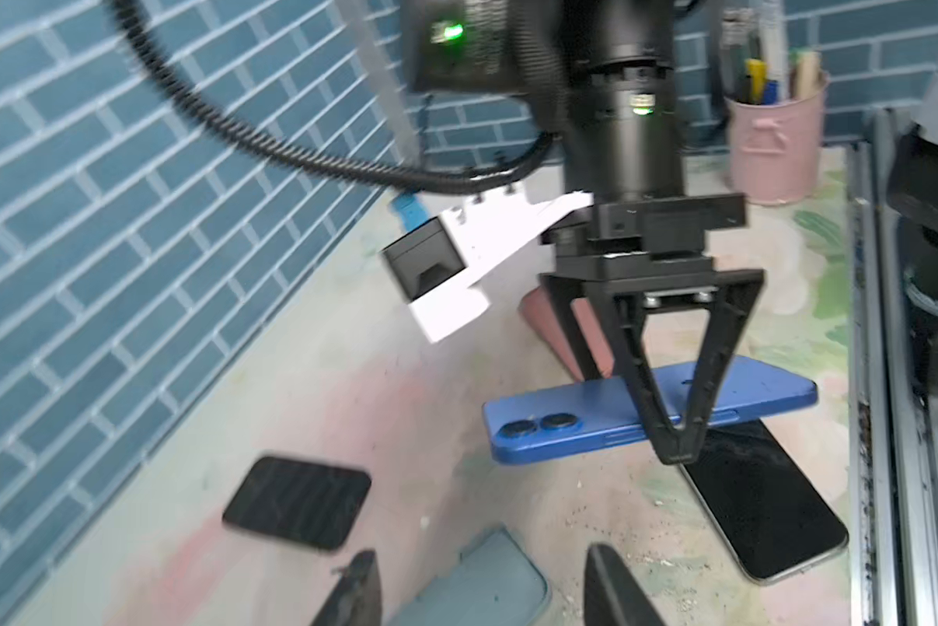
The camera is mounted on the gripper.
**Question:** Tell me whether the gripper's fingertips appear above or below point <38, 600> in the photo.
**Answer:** above

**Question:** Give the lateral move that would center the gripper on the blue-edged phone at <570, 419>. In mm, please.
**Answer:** right by 43

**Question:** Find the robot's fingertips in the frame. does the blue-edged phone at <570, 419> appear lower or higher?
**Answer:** higher

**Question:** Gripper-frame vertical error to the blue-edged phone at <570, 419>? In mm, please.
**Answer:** down by 75

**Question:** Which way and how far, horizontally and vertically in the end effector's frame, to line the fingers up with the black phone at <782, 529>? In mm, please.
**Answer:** right by 212, then down by 223

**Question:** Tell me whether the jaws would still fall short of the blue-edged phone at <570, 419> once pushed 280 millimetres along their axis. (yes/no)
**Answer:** no

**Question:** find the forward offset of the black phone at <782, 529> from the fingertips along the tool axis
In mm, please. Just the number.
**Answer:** 181

